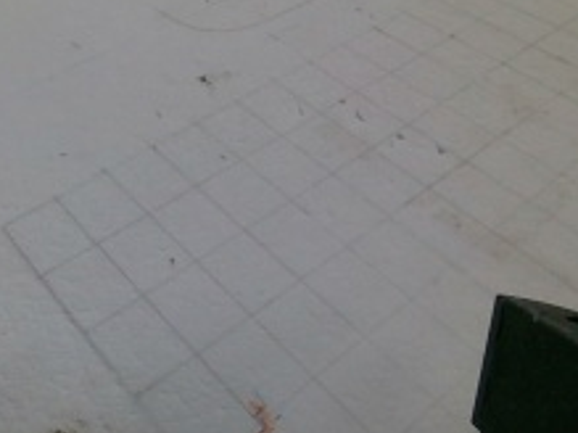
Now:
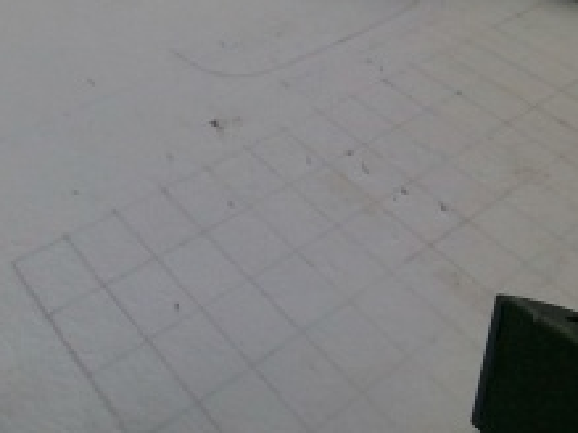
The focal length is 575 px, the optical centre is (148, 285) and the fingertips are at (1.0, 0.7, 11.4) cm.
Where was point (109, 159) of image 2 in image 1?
[97, 120]
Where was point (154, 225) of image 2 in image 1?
[145, 182]
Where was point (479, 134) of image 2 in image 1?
[475, 76]
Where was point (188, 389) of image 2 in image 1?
[187, 341]
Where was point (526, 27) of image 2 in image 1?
out of view
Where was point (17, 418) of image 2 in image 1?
[13, 379]
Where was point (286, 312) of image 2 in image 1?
[283, 261]
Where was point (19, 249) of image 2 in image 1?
[9, 213]
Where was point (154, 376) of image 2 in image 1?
[151, 330]
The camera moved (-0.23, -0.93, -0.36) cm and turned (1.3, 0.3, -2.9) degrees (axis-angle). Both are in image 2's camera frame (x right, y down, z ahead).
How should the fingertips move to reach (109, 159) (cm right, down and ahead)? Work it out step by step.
In image 1: (97, 120)
Lens distortion: small
Corrected for the turn = (97, 120) rotated by (-1.3, -0.3, 2.9) degrees = (102, 132)
Parallax in y = 132 - 159 = -27 px
Pixels from centre = 132 - 285 = -153 px
Depth = (focal length * move down - pixels from centre * move ahead) / parallax = (575 * (-0.93) - (-153) * (-0.36)) / (-27) = (-534.75 - 55.08) / (-27) = -589.83 / (-27) = 21.8 cm
Right of the camera = (x - centre x) * depth / focal length = (109 - 148) * 21.8 / 575 = -1.5 cm
Down from the camera = (y - centre y) * depth / focal length = (159 - 285) * 21.8 / 575 = -4.8 cm
From the fingertips = (right, down, depth) - fingertips = (-1.5, -4.8, 21.8) - (1.0, 0.7, 11.4) = (-2.5, -5.5, 10.4) cm
Between the fingers? no
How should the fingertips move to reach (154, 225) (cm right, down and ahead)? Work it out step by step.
In image 1: (145, 182)
Lens distortion: small
Corrected for the turn = (145, 182) rotated by (-1.3, -0.3, 2.9) degrees = (147, 195)
Parallax in y = 195 - 225 = -30 px
Pixels from centre = 195 - 285 = -90 px
Depth = (focal length * move down - pixels from centre * move ahead) / parallax = (575 * (-0.93) - (-90) * (-0.36)) / (-30) = (-534.75 - 32.4) / (-30) = -567.15 / (-30) = 18.9 cm
Right of the camera = (x - centre x) * depth / focal length = (154 - 148) * 18.9 / 575 = 0.2 cm
Down from the camera = (y - centre y) * depth / focal length = (225 - 285) * 18.9 / 575 = -2.0 cm
From the fingertips = (right, down, depth) - fingertips = (0.2, -2.0, 18.9) - (1.0, 0.7, 11.4) = (-0.8, -2.7, 7.5) cm
Between the fingers? no
